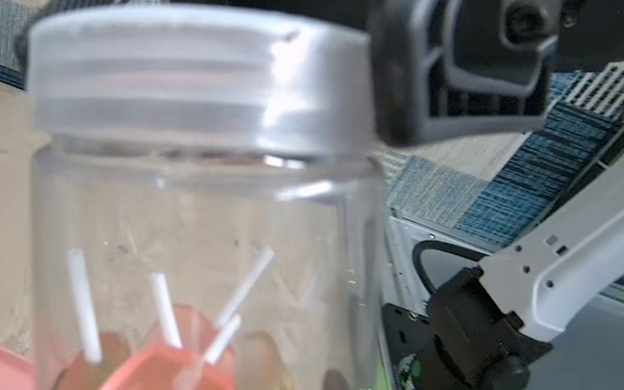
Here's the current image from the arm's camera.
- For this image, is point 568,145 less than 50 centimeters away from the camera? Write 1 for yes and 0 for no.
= 0
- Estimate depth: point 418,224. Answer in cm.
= 79.6
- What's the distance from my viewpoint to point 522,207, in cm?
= 79.3
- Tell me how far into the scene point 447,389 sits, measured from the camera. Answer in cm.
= 47.4
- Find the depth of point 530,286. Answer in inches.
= 17.0
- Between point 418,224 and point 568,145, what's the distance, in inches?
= 8.9
